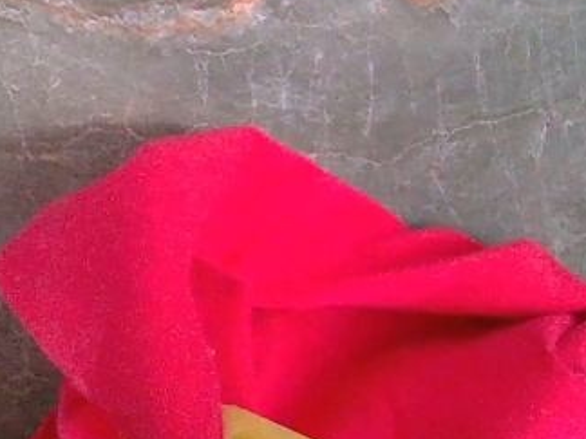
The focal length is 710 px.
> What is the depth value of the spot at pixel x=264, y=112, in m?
Its depth is about 0.198 m.
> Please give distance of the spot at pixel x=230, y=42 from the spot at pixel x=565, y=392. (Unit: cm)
It comes to 12.0 cm.
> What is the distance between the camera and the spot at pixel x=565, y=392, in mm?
182 mm or so.
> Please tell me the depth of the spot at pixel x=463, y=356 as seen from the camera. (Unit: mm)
Roughly 191 mm.
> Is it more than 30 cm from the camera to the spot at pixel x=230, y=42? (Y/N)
N.
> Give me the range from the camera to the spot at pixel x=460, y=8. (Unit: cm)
Roughly 23.5 cm from the viewpoint.
